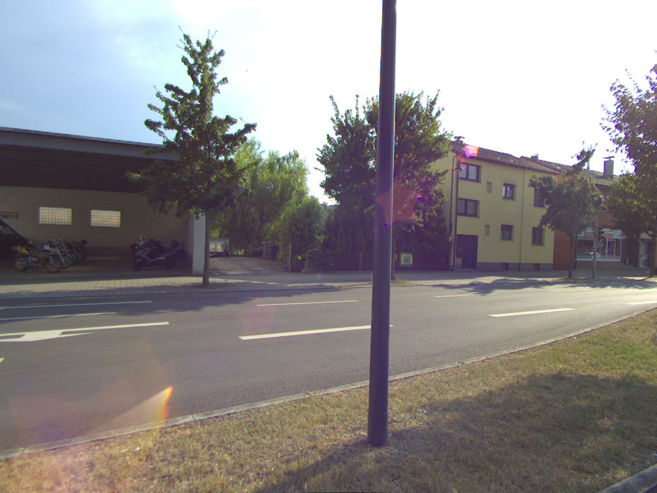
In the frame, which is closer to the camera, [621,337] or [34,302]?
[621,337]

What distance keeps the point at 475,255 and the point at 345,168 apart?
1391cm

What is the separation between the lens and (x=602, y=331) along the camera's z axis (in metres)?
6.64

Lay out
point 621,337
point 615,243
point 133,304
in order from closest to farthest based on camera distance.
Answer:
point 621,337, point 133,304, point 615,243

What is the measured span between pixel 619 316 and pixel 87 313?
11096mm

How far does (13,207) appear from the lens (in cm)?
3091

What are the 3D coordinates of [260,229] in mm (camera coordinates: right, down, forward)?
(-4560, -1093, 27776)

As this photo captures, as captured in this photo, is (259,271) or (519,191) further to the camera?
(519,191)

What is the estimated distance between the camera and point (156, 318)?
307 inches

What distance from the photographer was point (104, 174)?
2309 cm

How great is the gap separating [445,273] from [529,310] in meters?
12.0

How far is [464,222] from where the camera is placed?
25581mm

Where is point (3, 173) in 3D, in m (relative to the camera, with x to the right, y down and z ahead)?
(-18.61, -4.01, 24.20)

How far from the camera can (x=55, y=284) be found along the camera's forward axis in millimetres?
13084

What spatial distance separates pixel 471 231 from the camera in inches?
1026

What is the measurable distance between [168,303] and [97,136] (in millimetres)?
9300

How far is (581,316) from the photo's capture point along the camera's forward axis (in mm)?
8820

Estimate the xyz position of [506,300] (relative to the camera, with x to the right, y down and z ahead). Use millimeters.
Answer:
(5167, 1510, 11460)

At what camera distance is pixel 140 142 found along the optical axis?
670 inches

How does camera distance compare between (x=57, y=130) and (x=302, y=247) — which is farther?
(x=302, y=247)

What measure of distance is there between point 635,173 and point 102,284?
1433 centimetres

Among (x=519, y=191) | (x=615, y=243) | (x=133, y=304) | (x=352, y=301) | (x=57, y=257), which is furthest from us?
(x=615, y=243)

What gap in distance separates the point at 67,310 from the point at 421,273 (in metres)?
16.1
